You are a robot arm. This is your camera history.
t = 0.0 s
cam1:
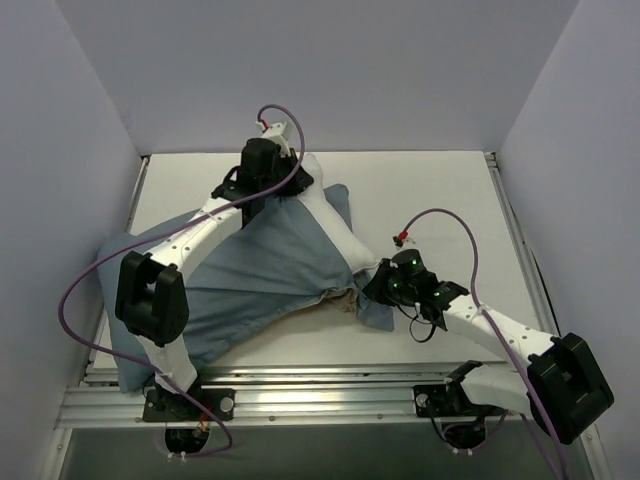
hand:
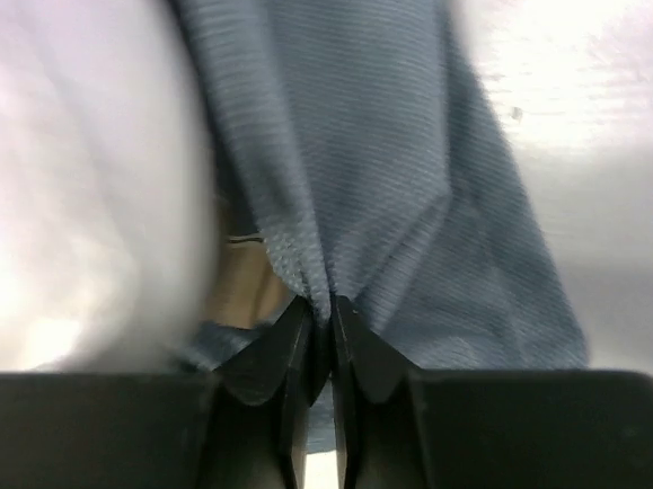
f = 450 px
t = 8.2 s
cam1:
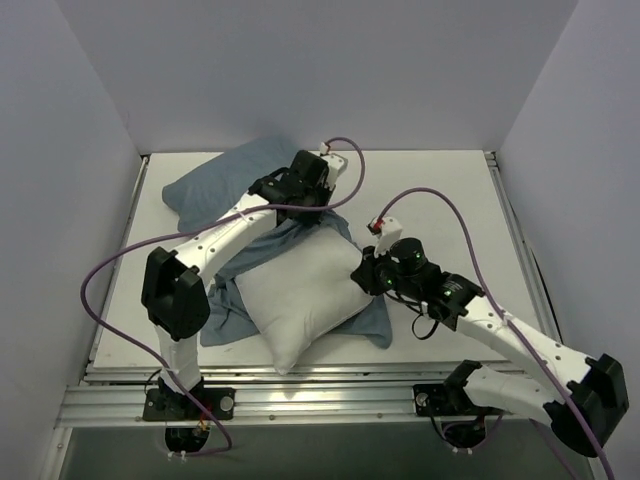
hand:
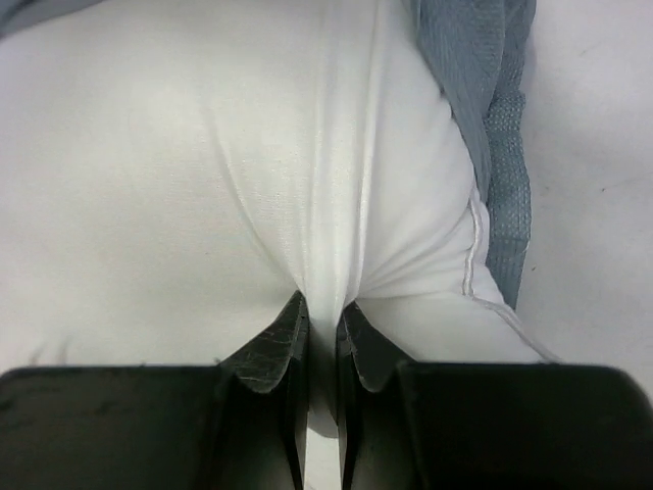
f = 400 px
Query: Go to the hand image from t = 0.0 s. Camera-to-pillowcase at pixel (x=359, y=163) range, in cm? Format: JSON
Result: {"answer_cm": 13.2}
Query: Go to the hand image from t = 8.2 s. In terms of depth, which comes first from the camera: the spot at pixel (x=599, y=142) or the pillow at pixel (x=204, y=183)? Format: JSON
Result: {"answer": "pillow at pixel (x=204, y=183)"}
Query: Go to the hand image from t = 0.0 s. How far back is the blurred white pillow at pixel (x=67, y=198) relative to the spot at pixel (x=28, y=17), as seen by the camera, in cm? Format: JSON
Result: {"answer_cm": 2.1}
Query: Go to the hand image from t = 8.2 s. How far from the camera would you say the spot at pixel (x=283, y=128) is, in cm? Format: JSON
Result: {"answer_cm": 19.3}
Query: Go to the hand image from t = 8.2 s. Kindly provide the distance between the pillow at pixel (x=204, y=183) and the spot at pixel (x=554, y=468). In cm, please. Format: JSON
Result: {"answer_cm": 20.0}
